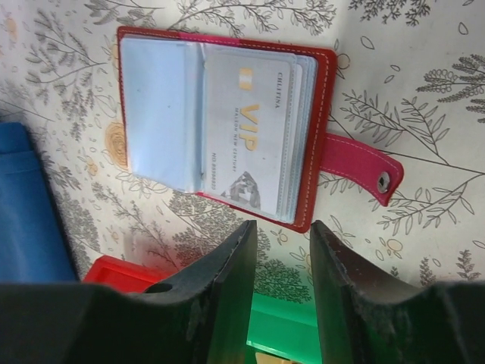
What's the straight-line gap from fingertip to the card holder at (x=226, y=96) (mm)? Looks like 89 millimetres.
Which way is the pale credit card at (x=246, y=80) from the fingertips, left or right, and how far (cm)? From here, 2.0 centimetres to the left.
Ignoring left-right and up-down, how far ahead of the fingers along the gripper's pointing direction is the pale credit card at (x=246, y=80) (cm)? 8.0 centimetres forward.
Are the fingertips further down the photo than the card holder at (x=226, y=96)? Yes.
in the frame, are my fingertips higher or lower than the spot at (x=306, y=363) The fingertips are higher in the frame.
